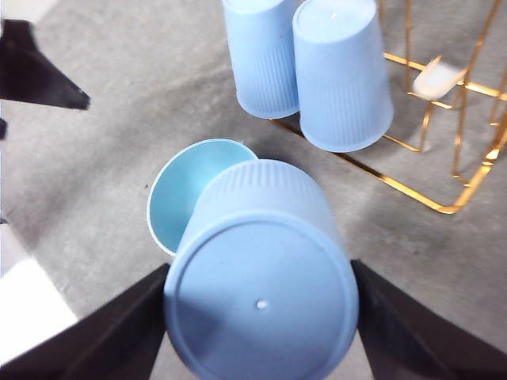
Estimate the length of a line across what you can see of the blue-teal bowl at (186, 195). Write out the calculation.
Real size ~ 11.2 cm
Edges: (150, 232), (229, 139)
Apparent size = sqrt((229 - 150)**2 + (232 - 139)**2) = 122 px
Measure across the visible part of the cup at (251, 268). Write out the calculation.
Real size ~ 4.9 cm
Edges: (170, 268), (351, 268)
Apparent size = 351 - 170 = 181 px
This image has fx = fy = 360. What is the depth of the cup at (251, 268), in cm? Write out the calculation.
Distance from the camera = focal length * real size / apparent size = 360 * 4.9 / 181 = 9.7 cm
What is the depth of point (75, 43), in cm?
61.4
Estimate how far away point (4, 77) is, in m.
0.240
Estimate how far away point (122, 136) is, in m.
0.478
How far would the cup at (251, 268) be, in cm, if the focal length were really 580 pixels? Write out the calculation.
Distance from the camera = focal length * real size / apparent size = 580 * 4.9 / 181 = 15.7 cm
